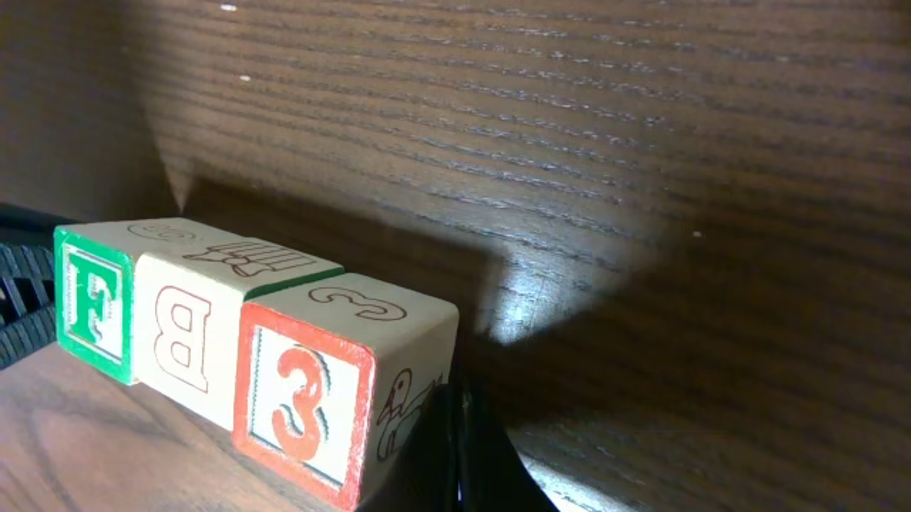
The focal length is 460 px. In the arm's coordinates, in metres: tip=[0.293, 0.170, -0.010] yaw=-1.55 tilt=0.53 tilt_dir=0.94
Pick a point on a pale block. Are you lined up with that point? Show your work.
Pale block: pixel (346, 336)
Spot straight below the gripper: (450, 423)
Offset right in the image ≈ -0.006 m
Offset up in the image ≈ 0.024 m
Image right, in the arm's axes = (cos(yaw), sin(yaw)) = (cos(-1.55), sin(-1.55)) = (0.021, -1.000)
Image up, in the arm's axes = (-sin(yaw), cos(yaw)) = (1.000, 0.021)
Move = offset right × image right + offset up × image up = -0.006 × (0.021, -1.000) + 0.024 × (1.000, 0.021) = (0.024, 0.007) m
Goal = tip + move = (0.293, 0.170) + (0.024, 0.007) = (0.317, 0.177) m
Distance to move = √(0.024² + 0.007²) = 0.025 m
Lined up (within 0.02 m)? 0.025 ≥ 0.02, so no
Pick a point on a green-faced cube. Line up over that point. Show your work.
Green-faced cube: pixel (100, 249)
Spot straight below the gripper: (450, 423)
Offset right in the image ≈ -0.068 m
Offset up in the image ≈ 0.034 m
Image right, in the arm's axes = (cos(yaw), sin(yaw)) = (cos(-1.55), sin(-1.55)) = (0.021, -1.000)
Image up, in the arm's axes = (-sin(yaw), cos(yaw)) = (1.000, 0.021)
Move = offset right × image right + offset up × image up = -0.068 × (0.021, -1.000) + 0.034 × (1.000, 0.021) = (0.033, 0.069) m
Goal = tip + move = (0.293, 0.170) + (0.033, 0.069) = (0.326, 0.239) m
Distance to move = √(0.033² + 0.069²) = 0.076 m
Lined up to begin with (within 0.02 m)? 0.076 ≥ 0.02, so no
